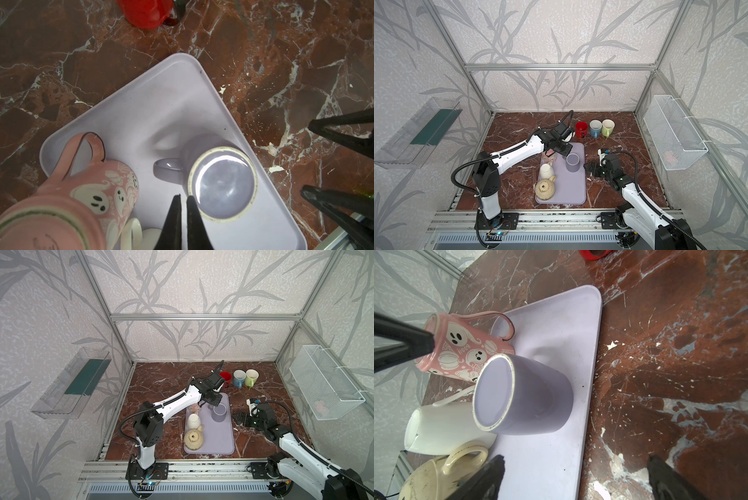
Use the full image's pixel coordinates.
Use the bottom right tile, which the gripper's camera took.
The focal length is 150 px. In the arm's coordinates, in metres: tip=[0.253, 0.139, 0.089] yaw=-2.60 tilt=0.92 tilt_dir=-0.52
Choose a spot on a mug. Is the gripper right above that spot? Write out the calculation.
Mug: at (521, 391)
Going straight down, the gripper lands at: (611, 447)
Gap right in the picture ≈ -0.053 m
Gap up in the picture ≈ 0.049 m
Picture right, in the arm's axes = (cos(yaw), sin(yaw)) = (cos(-2.60), sin(-2.60)) = (-0.857, -0.516)
Picture up, in the arm's axes = (-sin(yaw), cos(yaw)) = (0.516, -0.857)
Move = gap right * picture right + gap up * picture up = -0.053 * (-0.857, -0.516) + 0.049 * (0.516, -0.857) = (0.071, -0.015) m
Target = tip + move = (0.253, 0.139) + (0.071, -0.015) = (0.324, 0.124) m
Distance to move = sqrt(0.071^2 + (-0.015)^2) = 0.073 m
Lined up (within 0.02 m)? 0.073 >= 0.02, so no
